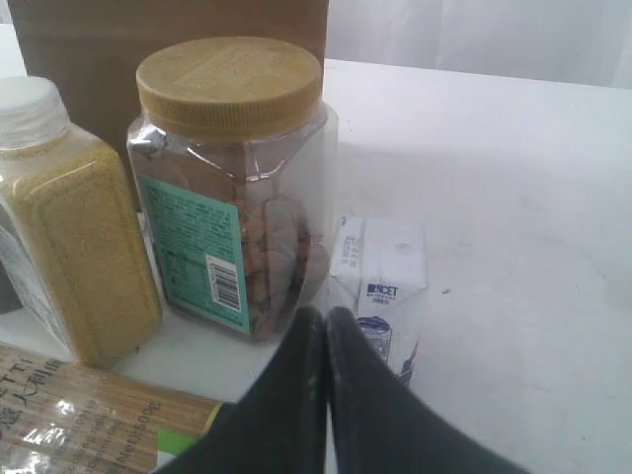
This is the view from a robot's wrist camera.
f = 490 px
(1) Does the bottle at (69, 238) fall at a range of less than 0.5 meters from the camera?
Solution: Yes
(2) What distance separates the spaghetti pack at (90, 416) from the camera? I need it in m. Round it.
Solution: 0.24
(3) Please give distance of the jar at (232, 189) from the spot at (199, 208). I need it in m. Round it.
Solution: 0.03
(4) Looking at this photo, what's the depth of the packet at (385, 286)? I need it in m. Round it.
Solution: 0.22
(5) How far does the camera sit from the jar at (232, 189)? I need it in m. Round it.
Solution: 0.24
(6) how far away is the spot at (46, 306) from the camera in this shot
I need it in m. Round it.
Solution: 0.27
